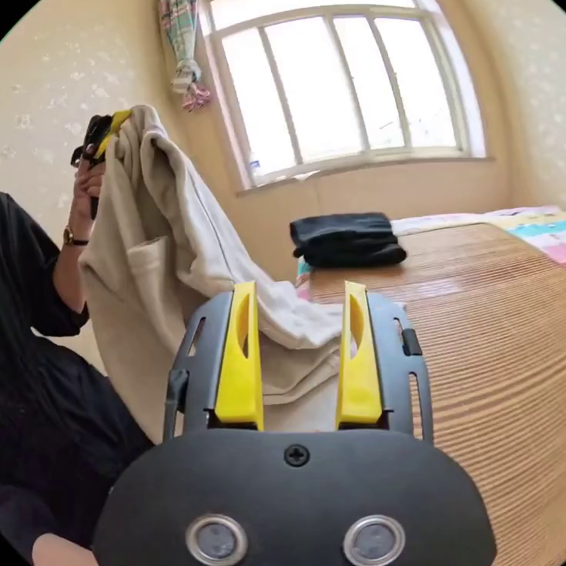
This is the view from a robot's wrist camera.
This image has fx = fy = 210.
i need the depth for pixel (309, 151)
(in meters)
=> 1.380
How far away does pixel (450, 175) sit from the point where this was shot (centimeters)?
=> 107.7
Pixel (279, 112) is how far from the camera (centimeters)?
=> 123.8
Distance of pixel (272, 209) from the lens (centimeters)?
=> 142.2
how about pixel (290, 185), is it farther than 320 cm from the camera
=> no
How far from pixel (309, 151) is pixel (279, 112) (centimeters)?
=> 35.8
